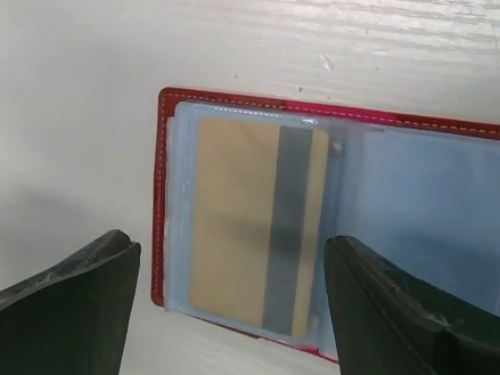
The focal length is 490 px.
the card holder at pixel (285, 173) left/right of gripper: right
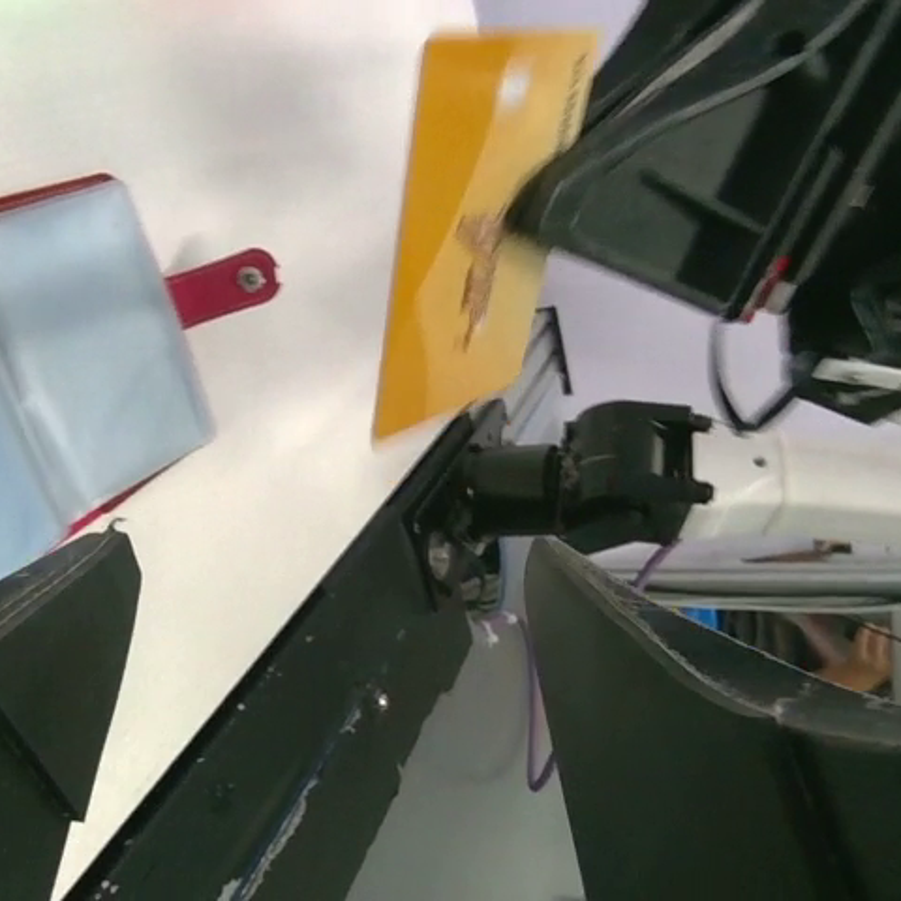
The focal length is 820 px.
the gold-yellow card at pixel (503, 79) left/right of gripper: right
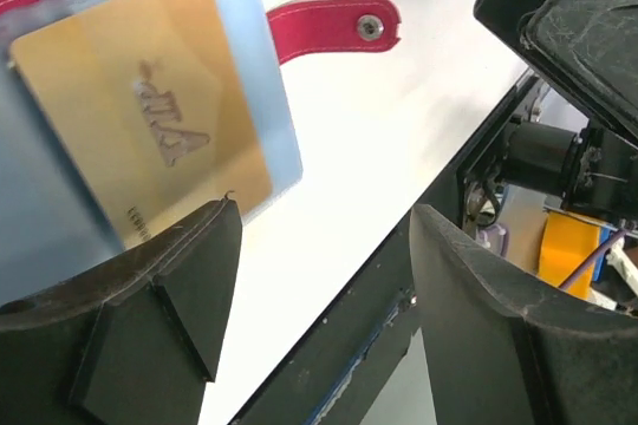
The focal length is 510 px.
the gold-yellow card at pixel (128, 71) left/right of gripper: left
